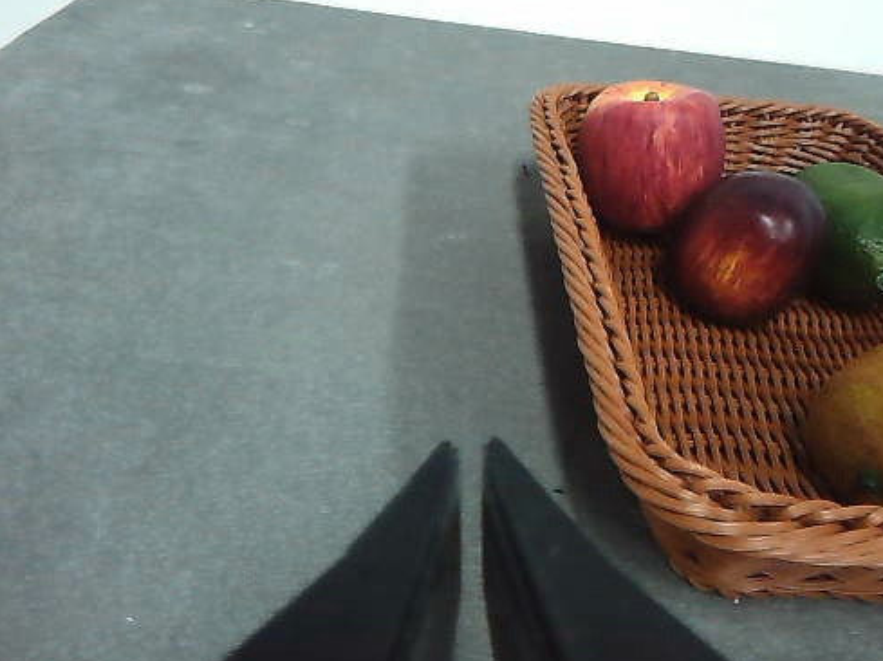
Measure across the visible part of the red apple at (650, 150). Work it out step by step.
Physical size ≈ 7.2 cm
Endpoints: (650, 82), (650, 230)
Size in the image = 230 - 82 = 148 px
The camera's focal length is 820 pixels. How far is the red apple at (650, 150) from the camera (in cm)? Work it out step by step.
Distance = focal length * physical size / size in the image = 820 * 7.2 / 148 = 39.9 cm
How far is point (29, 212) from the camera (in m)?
0.386
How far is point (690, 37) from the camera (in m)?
0.735
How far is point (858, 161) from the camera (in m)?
0.435
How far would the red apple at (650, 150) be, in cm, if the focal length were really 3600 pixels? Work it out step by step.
Distance = focal length * physical size / size in the image = 3600 * 7.2 / 148 = 175.1 cm
